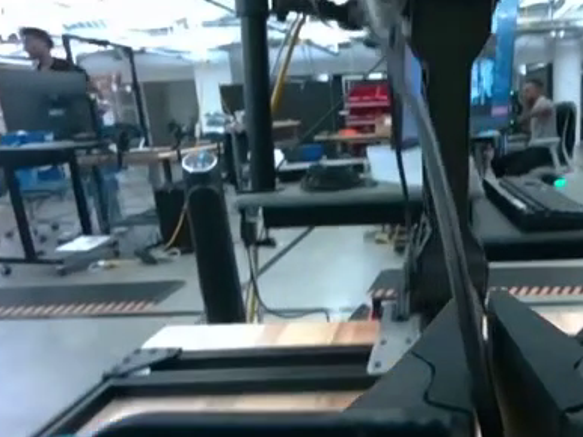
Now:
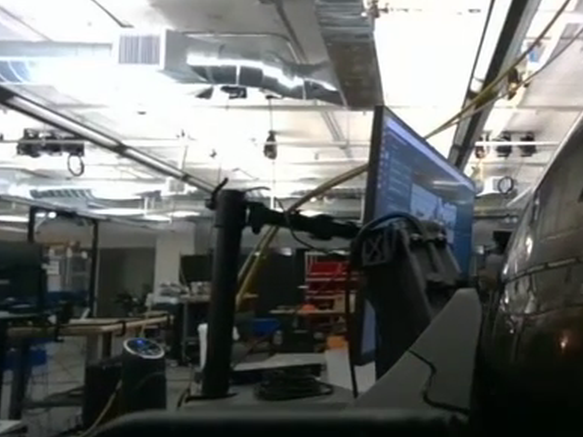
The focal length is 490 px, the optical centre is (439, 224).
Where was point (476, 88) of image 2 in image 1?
out of view
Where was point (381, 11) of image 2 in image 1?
out of view
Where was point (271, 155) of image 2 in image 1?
out of view
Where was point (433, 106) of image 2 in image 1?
out of view
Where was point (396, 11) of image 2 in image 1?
out of view
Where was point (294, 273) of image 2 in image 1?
[333, 98]
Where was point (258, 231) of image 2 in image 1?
[283, 21]
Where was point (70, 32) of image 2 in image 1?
out of view
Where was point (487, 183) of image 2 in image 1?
out of view
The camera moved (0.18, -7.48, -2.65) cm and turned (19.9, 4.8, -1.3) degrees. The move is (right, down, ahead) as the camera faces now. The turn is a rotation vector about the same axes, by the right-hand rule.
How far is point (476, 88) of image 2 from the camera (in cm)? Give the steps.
Match in image 1: out of view, so can't triangulate
Depth ≈ 413.5 cm
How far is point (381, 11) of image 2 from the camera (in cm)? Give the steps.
Match in image 1: out of view, so can't triangulate
Depth ≈ 332.3 cm
